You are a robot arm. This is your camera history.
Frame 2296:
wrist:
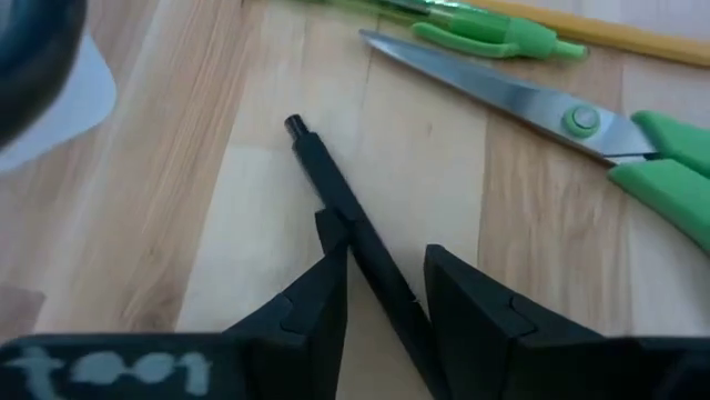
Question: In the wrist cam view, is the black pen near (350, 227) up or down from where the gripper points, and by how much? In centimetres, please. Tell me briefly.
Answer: 1.4 centimetres up relative to the gripper axis.

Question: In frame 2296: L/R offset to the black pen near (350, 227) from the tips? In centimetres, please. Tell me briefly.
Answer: Just about 1.2 centimetres left.

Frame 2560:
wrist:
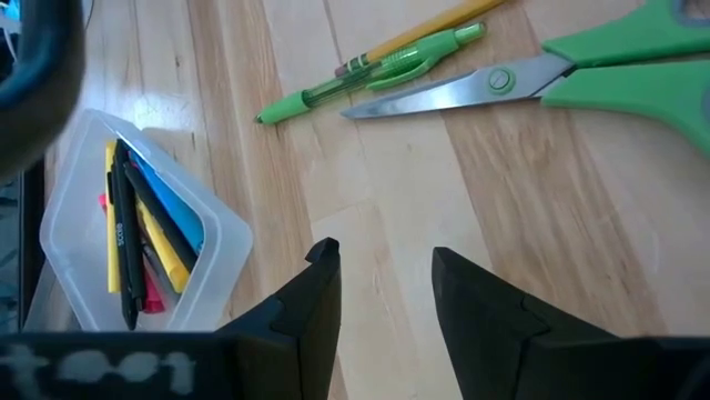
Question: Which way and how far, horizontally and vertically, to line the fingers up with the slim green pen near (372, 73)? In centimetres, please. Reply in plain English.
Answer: 0.3 centimetres left and 5.5 centimetres up in the gripper's own frame.

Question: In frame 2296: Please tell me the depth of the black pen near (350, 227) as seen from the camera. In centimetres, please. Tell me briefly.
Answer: 10.1 centimetres.

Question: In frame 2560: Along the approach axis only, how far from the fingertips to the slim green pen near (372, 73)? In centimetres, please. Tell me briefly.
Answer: 9.4 centimetres more.

